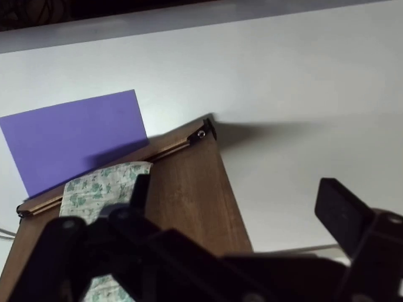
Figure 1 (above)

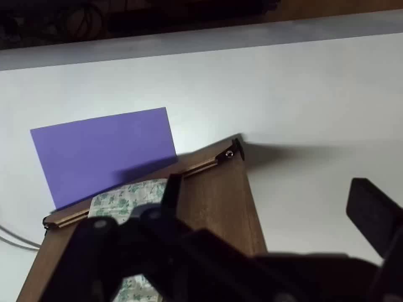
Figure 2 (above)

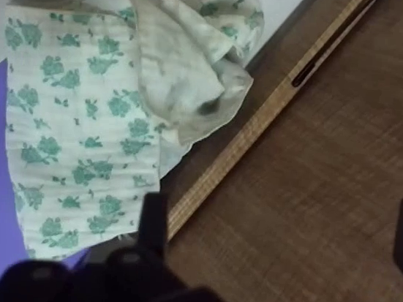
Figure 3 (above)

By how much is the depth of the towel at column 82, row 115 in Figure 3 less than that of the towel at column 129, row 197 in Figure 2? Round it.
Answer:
12 cm
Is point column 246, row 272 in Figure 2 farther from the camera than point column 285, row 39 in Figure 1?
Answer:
no
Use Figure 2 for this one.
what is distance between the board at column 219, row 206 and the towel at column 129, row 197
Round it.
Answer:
15 cm
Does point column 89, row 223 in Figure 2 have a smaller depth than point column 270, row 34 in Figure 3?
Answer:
yes
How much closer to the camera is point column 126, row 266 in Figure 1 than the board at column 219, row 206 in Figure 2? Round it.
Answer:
33 cm
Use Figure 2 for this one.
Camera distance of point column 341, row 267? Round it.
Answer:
9 cm
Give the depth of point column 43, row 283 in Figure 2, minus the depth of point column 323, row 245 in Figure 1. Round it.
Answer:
-15 cm
